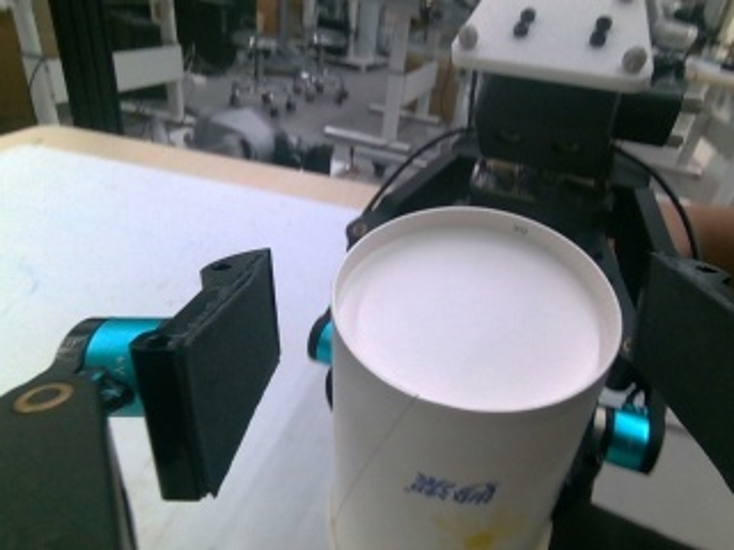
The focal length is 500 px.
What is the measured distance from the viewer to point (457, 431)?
0.074 metres

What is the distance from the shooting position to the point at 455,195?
0.184m

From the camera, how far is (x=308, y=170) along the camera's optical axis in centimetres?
192.7

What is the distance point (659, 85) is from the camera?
13.3 centimetres

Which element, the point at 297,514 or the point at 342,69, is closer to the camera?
the point at 297,514

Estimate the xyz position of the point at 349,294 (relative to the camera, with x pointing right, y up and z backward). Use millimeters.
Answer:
(-3, -3, -90)

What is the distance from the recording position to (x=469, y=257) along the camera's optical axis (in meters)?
0.097

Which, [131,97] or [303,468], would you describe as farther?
[131,97]

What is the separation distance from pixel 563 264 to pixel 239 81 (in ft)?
12.144

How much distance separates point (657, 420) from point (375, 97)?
149.56 inches

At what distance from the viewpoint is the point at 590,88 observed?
0.131 meters

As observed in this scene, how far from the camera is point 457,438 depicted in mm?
75

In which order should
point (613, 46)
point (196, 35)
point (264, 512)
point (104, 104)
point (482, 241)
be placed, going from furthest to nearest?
point (196, 35) → point (104, 104) → point (264, 512) → point (613, 46) → point (482, 241)

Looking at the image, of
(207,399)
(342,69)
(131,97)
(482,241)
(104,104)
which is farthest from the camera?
(342,69)

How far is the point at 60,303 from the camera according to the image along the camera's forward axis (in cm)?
32.1

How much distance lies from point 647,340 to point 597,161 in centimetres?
7.7

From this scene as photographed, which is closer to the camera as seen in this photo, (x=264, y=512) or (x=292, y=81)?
(x=264, y=512)

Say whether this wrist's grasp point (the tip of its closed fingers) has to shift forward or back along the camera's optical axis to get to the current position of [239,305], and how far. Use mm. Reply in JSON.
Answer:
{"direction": "back", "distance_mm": 27}

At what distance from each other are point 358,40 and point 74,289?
4.851m

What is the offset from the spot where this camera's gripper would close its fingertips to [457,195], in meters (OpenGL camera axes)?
(0.014, 0.037, -0.072)

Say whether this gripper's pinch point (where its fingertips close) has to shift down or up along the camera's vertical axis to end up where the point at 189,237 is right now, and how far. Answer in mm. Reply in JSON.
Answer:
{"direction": "up", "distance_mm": 37}

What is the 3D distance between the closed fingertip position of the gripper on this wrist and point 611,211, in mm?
80

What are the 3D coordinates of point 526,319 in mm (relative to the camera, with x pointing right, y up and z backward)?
(28, -8, -86)

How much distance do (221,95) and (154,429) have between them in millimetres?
3406

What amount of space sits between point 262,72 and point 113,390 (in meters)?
3.909

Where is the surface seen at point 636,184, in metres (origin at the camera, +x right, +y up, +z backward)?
(0.091, 0.031, -0.160)

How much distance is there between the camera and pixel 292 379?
0.281 meters
